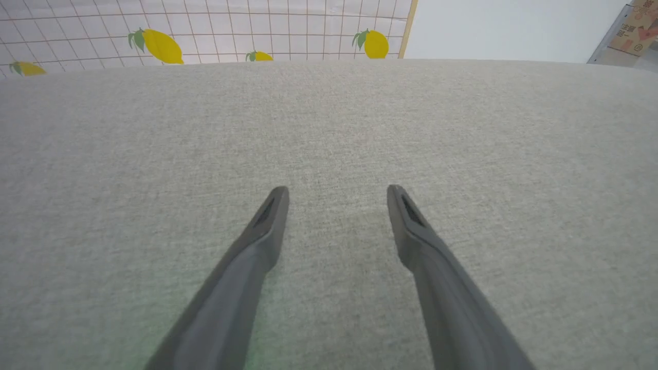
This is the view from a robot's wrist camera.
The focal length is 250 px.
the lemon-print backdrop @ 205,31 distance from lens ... 0.625 m
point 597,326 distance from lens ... 0.086 m
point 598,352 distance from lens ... 0.080 m
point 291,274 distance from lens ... 0.092 m
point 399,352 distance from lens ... 0.078 m
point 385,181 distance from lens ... 0.127 m
